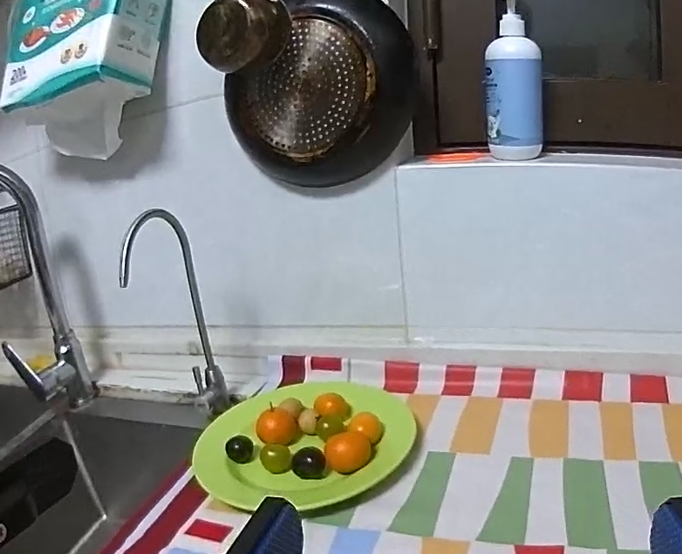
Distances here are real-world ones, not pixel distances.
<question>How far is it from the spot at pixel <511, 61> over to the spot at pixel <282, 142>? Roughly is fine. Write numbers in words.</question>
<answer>twenty-five centimetres</answer>
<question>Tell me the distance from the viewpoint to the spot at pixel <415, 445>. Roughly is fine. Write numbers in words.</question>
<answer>forty-nine centimetres</answer>
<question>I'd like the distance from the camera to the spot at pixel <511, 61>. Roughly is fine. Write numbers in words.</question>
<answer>fifty centimetres</answer>
